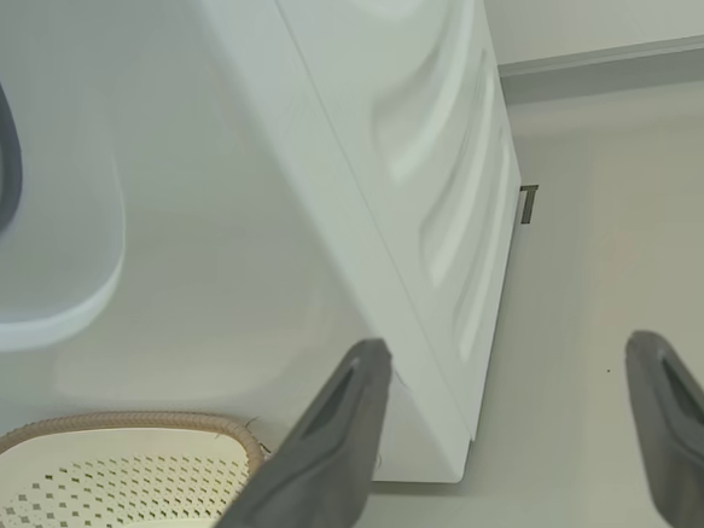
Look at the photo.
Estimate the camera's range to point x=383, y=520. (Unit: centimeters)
around 49.5cm
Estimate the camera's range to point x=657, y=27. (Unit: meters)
around 0.679m
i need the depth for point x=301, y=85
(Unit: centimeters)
around 29.0cm
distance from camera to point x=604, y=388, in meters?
around 0.491m
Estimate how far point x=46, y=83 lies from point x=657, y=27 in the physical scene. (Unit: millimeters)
around 665mm
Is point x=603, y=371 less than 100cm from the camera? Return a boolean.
true
